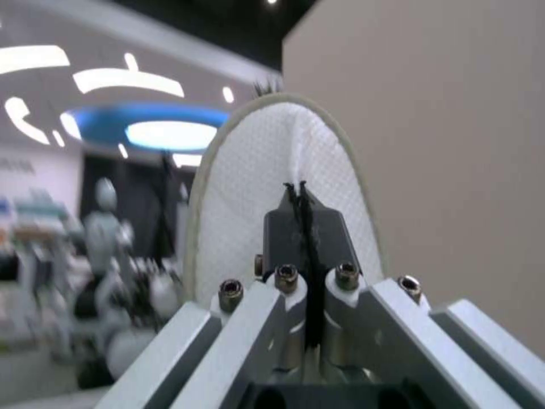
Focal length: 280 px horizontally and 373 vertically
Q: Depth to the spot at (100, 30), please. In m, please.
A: 3.36
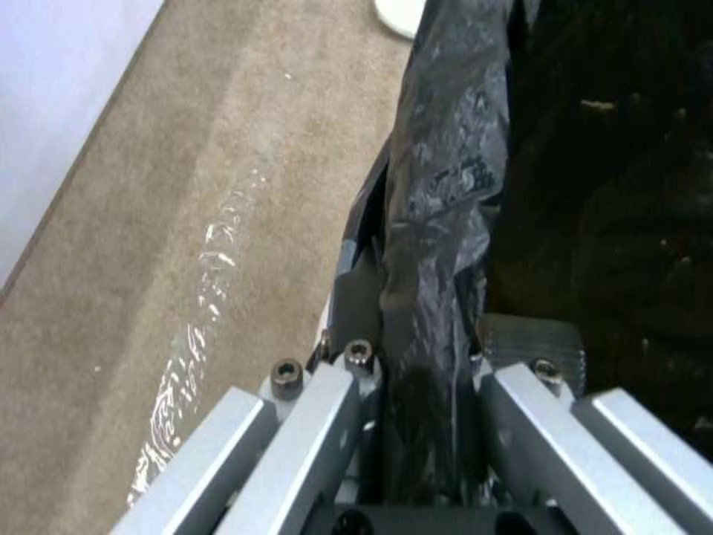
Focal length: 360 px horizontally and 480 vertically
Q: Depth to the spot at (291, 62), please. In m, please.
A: 0.63
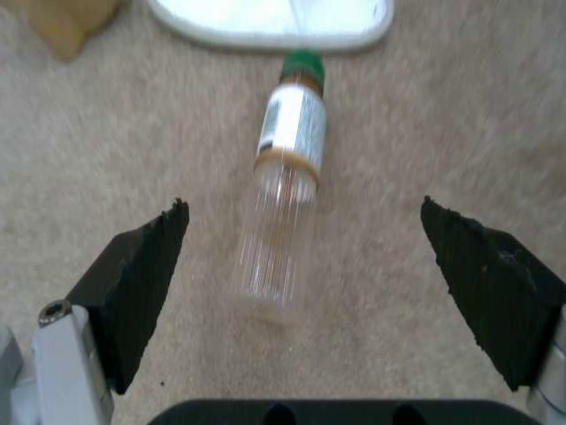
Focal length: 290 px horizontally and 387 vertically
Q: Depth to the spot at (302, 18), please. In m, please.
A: 0.29
